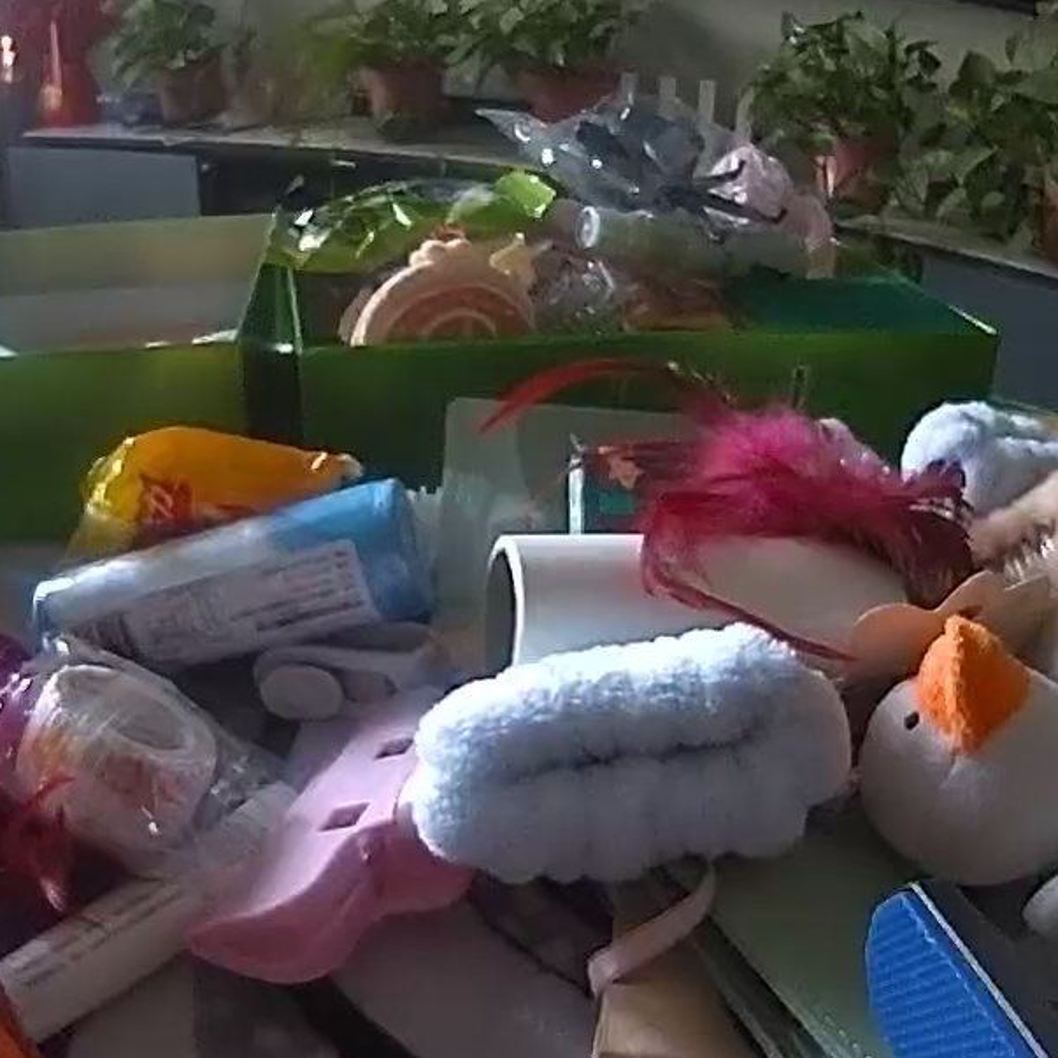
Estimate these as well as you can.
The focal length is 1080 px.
After rotating the image 180 degrees, does the green wallet appear to the left of the pale blue plush roll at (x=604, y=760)?
Answer:
yes
Treated as a south-up map, would the green wallet lie to the north of the pale blue plush roll?
Answer:
yes
To give the green wallet more sideways clearance from the pale blue plush roll, which way should the green wallet be slid in the image, right or left?
Answer:
right
If the photo is cropped starting at the lower edge, would the pale blue plush roll be removed before the green wallet?
Answer:
no
